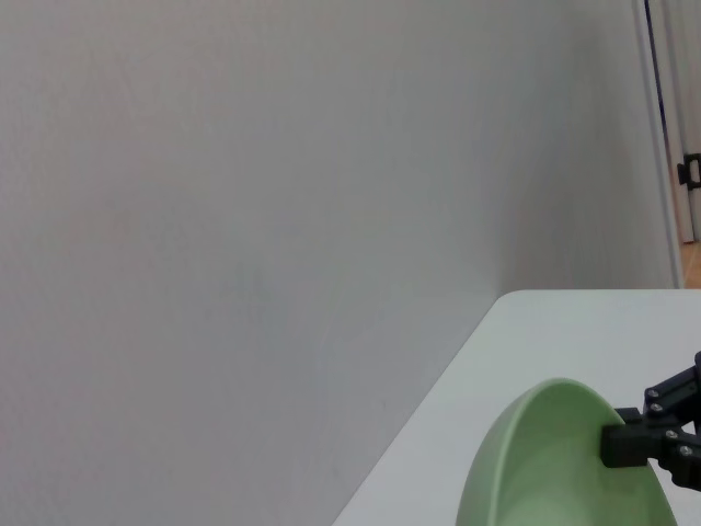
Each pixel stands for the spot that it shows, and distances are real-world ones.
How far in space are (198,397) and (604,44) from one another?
1.114 m

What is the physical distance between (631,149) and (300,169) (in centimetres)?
109.8

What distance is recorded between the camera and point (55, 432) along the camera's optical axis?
14.23 inches

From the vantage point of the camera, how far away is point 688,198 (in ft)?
6.502

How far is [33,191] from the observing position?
35.4 centimetres

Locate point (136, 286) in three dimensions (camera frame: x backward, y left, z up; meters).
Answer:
(-0.404, 0.125, -0.012)

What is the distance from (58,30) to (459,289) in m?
0.507

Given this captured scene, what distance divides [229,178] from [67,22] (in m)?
0.141

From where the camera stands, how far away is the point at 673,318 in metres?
0.676

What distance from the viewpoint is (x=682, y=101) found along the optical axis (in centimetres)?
196.4

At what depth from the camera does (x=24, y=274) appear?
0.350 metres

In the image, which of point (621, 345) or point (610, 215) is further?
point (610, 215)

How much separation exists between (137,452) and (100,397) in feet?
0.145

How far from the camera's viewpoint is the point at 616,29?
52.00 inches

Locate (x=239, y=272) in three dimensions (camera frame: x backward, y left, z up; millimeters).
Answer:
(-474, 74, -5)

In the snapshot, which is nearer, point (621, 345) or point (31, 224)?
point (31, 224)

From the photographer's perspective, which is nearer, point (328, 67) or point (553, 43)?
point (328, 67)

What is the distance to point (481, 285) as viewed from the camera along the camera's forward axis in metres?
0.801

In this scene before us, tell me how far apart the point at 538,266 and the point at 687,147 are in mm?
1306

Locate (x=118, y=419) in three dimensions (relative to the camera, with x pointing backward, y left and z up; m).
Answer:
(-0.393, 0.131, -0.090)

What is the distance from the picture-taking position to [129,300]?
400 mm

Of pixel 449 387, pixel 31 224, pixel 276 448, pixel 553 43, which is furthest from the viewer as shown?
pixel 553 43

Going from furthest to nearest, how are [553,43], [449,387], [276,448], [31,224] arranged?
[553,43] > [449,387] > [276,448] > [31,224]
